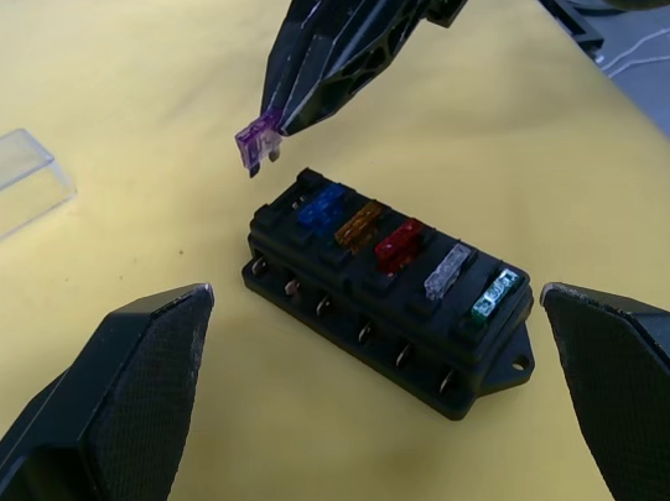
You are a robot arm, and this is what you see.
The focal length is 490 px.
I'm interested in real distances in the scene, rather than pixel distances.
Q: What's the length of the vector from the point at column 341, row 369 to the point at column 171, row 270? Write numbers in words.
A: Seventy-six millimetres
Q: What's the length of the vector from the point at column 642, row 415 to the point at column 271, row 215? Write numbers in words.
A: One hundred twenty-four millimetres
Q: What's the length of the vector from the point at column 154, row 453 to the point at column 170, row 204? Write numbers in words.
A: One hundred forty-eight millimetres
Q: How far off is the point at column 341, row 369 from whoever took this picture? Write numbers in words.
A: One hundred sixty-four millimetres
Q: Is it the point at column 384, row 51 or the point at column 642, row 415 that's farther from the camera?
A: The point at column 384, row 51
